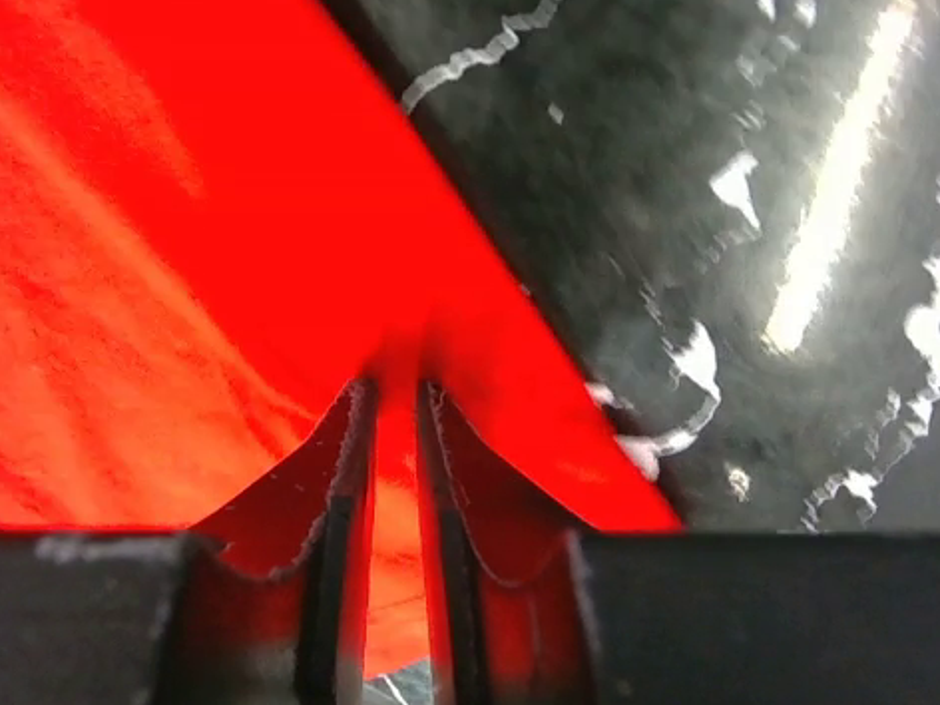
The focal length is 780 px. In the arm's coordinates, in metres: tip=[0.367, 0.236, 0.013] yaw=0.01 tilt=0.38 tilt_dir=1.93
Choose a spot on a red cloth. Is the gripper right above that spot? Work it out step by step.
Red cloth: at (100, 212)
Going straight down, the gripper lands at: (394, 396)
Offset right in the picture ≈ -0.051 m
Offset up in the picture ≈ 0.038 m
Picture right, in the arm's axes = (cos(yaw), sin(yaw)) = (cos(0.01), sin(0.01)) = (1.000, 0.010)
Picture up, in the arm's axes = (-sin(yaw), cos(yaw)) = (-0.010, 1.000)
Move = offset right * picture right + offset up * picture up = -0.051 * (1.000, 0.010) + 0.038 * (-0.010, 1.000) = (-0.051, 0.037) m
New position = tip + move = (0.367, 0.236) + (-0.051, 0.037) = (0.316, 0.273) m
Distance to move = sqrt((-0.051)^2 + 0.037^2) = 0.063 m
Lined up (within 0.02 m)? 0.063 >= 0.02, so no
